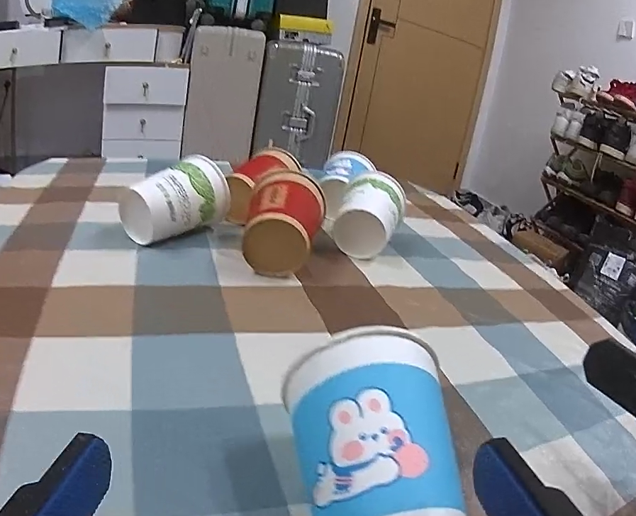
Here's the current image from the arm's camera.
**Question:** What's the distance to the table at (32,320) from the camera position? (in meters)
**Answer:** 0.239

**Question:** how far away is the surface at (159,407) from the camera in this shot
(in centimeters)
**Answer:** 20.1

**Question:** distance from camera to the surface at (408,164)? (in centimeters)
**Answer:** 269.6

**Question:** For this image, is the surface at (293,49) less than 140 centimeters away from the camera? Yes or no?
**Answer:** no

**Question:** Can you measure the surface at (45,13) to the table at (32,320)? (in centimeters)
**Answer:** 200.5

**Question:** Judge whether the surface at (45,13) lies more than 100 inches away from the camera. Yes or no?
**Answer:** no

